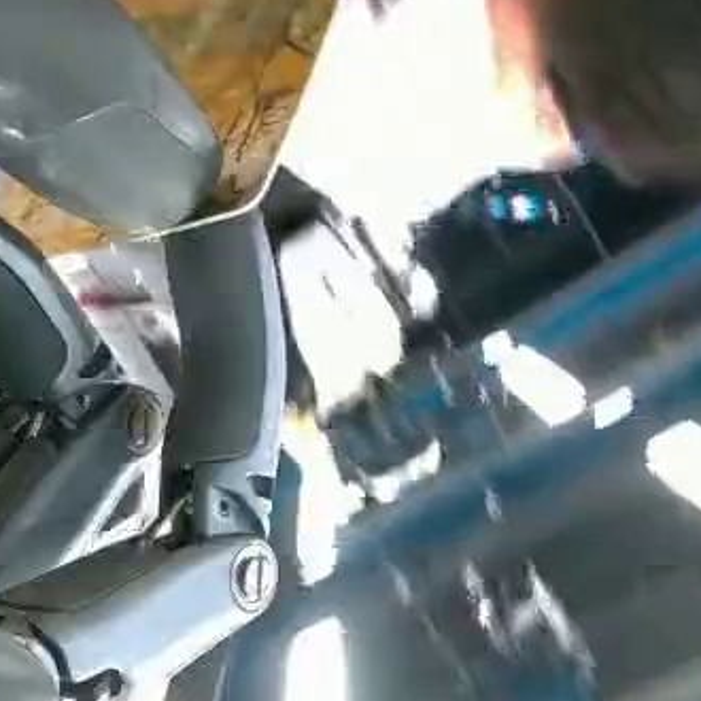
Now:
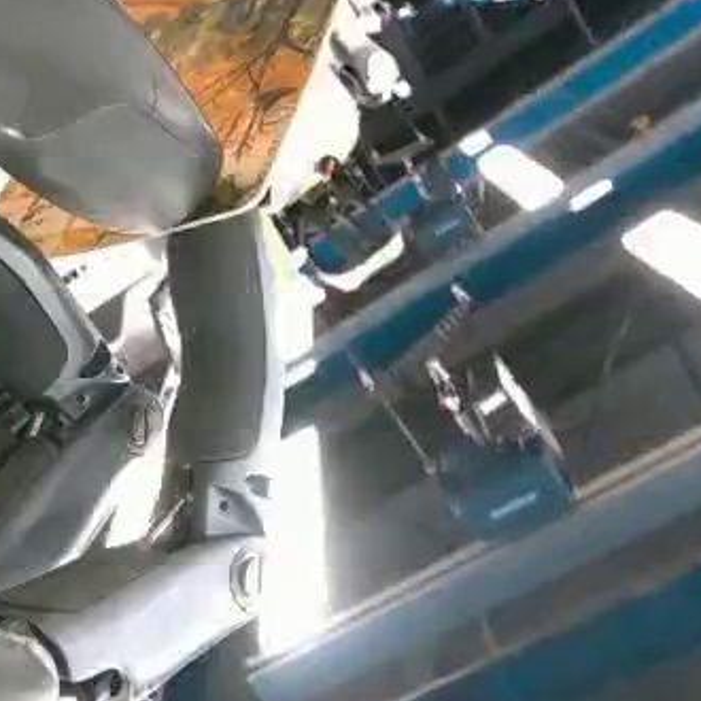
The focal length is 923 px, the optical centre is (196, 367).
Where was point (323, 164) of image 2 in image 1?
[366, 379]
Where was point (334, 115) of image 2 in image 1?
[381, 330]
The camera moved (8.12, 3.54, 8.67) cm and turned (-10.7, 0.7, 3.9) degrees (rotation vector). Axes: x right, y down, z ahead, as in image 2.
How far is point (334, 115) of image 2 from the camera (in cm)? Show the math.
Same point in image 1: (381, 330)
Lens distortion: small
Corrected for the turn = (381, 330) rotated by (10.7, -0.7, -3.9) degrees = (365, 142)
Parallax in x = 365 - 334 = 31 px
Pixels from centre = 365 - 196 = 169 px
Depth = (focal length * move right - pixels from centre * move ahead) / parallax = (923 * 8.12 - 169 * 8.67) / 31 = (7494.76 - 1465.23) / 31 = 6029.53 / 31 = 194.5 cm
